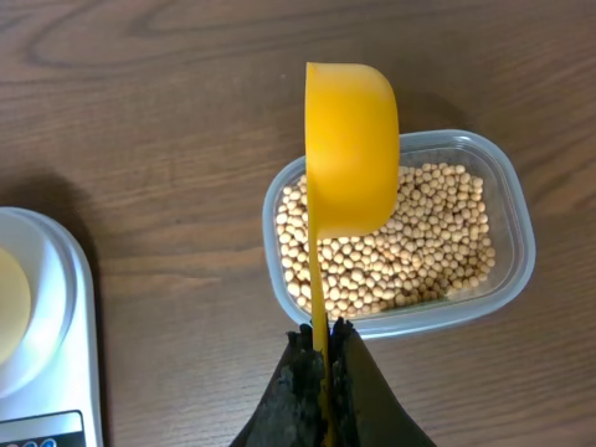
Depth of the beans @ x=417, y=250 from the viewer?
26.8 centimetres.

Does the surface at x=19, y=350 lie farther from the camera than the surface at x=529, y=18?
No.

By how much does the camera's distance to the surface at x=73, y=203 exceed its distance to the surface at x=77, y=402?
5.4 centimetres.

